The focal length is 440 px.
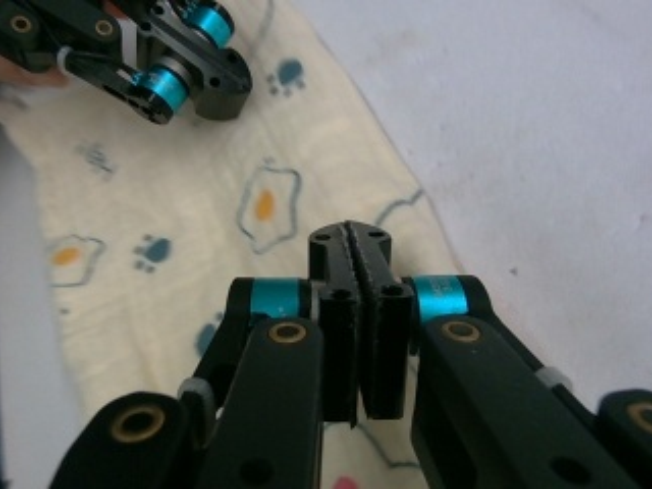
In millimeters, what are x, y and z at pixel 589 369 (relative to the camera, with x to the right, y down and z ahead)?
(67, 32, 116)

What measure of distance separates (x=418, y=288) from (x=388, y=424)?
51 mm

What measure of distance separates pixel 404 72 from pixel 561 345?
0.112m

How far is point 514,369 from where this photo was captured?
0.204ft

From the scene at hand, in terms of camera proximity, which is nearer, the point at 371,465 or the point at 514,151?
the point at 371,465

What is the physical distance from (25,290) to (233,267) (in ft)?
0.324

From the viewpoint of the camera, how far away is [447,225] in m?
0.142

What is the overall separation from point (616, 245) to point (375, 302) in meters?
0.087

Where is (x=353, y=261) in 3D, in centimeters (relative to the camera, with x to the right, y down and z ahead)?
(0.6, 0.4, 9.8)

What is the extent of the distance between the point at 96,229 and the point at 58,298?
32mm

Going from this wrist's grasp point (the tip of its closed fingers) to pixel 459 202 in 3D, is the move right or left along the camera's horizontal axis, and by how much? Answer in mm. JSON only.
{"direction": "right", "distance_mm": 41}

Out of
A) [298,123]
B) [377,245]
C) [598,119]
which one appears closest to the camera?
[377,245]

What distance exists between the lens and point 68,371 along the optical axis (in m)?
0.157

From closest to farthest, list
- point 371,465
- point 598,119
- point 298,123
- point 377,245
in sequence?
point 377,245
point 371,465
point 598,119
point 298,123

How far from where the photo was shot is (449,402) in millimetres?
63

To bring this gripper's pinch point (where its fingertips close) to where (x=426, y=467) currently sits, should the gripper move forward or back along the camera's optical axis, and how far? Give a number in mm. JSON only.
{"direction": "back", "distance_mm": 38}

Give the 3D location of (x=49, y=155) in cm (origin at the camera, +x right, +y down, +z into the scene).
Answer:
(-13.8, -4.4, 21.3)

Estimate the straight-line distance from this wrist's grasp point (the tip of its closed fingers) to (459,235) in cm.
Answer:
4.9

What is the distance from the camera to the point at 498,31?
17.0 cm

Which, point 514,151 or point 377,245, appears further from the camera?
point 514,151

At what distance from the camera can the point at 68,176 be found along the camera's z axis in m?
0.202

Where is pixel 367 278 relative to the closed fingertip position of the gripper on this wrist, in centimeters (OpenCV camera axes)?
(0.6, 0.0, -2.8)

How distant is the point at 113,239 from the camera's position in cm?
17.8

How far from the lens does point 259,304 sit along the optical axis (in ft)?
0.274

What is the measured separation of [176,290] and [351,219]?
6.9cm

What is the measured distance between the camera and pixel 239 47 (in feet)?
0.677
